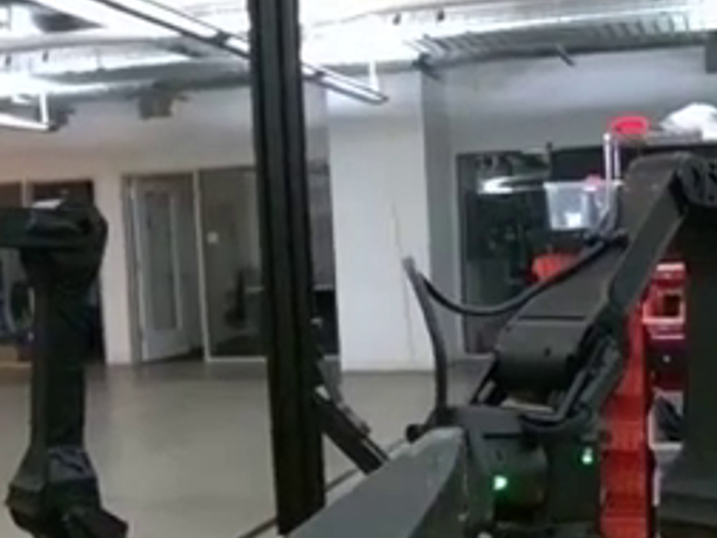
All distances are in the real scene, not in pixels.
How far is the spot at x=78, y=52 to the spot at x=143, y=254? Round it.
approximately 1.1 m

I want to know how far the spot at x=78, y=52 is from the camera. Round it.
approximately 5.2 m

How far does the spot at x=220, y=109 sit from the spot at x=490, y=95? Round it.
approximately 1.5 m

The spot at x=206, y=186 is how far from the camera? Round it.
approximately 5.2 m

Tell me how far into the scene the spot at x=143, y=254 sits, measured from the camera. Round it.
approximately 5.3 m

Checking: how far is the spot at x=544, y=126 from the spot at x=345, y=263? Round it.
approximately 1.4 m

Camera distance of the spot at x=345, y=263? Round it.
approximately 5.4 m

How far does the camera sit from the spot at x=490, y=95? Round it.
approximately 5.1 m

